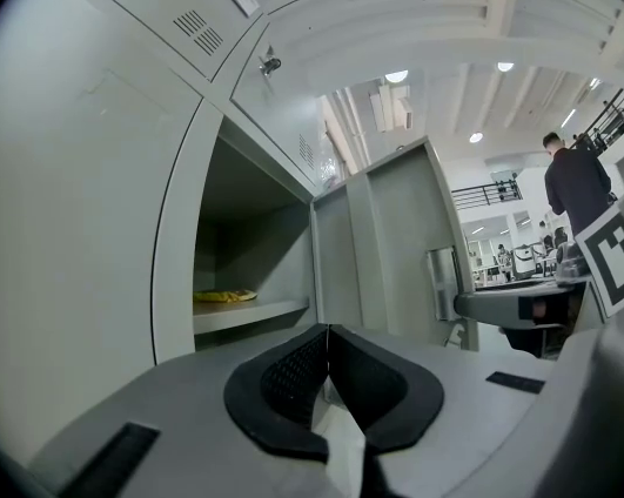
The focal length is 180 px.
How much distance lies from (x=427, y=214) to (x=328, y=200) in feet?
0.638

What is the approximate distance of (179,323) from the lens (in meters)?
0.107

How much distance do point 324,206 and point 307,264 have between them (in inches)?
5.29

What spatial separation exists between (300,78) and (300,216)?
0.425m

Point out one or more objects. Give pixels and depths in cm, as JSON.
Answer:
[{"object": "door", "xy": [393, 253], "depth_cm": 23.8}]

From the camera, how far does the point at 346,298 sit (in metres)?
0.296

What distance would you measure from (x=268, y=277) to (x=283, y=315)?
10.6 cm

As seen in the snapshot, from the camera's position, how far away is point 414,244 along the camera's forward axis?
0.708 ft

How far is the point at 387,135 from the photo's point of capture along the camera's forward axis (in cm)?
434.2

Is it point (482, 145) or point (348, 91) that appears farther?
point (482, 145)

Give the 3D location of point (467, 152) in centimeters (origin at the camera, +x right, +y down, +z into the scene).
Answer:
(481.7, -299.0, 385.2)

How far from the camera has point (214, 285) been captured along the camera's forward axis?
1.810 feet

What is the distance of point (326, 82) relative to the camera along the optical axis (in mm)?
1042

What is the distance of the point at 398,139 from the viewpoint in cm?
430.0

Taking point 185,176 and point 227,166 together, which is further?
point 227,166

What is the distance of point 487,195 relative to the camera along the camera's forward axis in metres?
3.886

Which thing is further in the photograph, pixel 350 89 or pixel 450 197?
pixel 350 89

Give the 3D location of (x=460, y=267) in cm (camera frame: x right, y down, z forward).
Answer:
(17.0, 2.4, 16.5)
